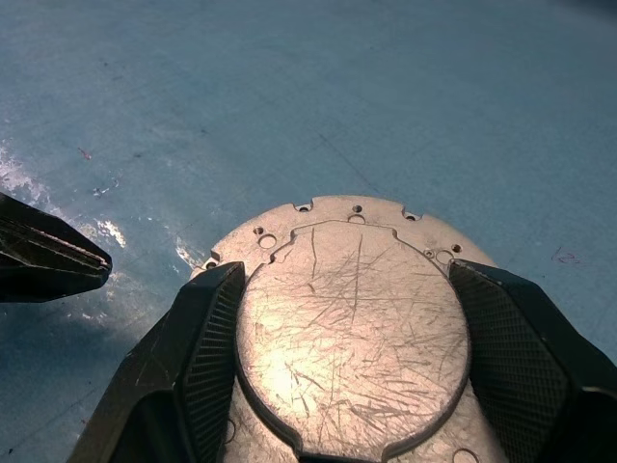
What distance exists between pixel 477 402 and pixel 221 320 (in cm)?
5.8

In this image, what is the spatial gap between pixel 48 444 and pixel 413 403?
4.36 inches

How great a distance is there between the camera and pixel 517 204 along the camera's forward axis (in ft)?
0.646

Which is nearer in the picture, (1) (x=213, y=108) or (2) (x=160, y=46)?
(1) (x=213, y=108)

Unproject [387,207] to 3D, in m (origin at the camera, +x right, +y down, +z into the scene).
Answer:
(0.026, -0.008, 0.122)

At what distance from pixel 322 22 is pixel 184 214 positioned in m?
0.216

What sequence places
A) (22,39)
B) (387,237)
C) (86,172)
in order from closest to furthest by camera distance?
(387,237) < (86,172) < (22,39)

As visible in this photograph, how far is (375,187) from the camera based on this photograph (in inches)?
7.77

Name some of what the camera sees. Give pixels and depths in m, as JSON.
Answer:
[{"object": "lid", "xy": [352, 322], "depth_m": 0.091}]

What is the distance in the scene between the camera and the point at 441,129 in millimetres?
233

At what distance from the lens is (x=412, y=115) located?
239 mm

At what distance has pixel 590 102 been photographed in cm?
26.6

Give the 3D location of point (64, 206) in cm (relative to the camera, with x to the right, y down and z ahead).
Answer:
(-10.8, -1.1, 17.1)

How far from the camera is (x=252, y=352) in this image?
0.285ft

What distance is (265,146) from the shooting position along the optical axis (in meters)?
0.209

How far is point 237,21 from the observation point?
0.967ft

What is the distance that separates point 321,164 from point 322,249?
0.107 m

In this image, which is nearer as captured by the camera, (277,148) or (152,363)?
(152,363)
